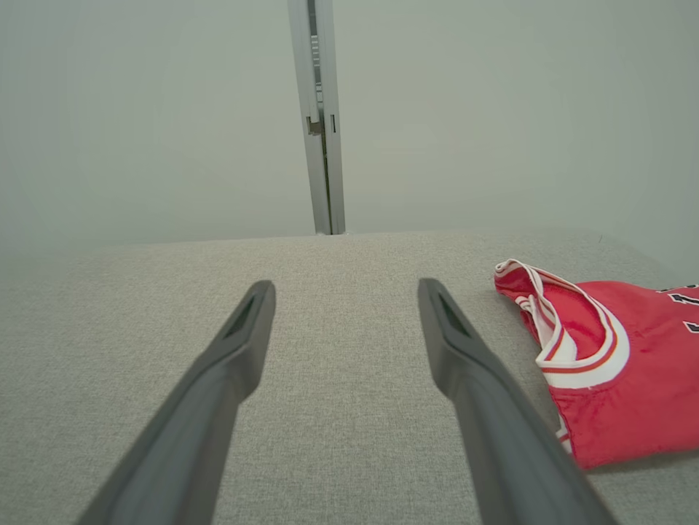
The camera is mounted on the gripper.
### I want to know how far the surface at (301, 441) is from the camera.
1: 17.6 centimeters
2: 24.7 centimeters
2: 24.7 centimeters

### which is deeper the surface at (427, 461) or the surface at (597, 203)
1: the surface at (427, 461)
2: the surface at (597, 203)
2: the surface at (597, 203)

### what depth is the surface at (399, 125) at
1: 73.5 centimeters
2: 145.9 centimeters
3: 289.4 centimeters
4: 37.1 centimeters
1: 73.5 centimeters

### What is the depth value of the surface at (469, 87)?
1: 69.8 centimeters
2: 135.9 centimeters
1: 69.8 centimeters

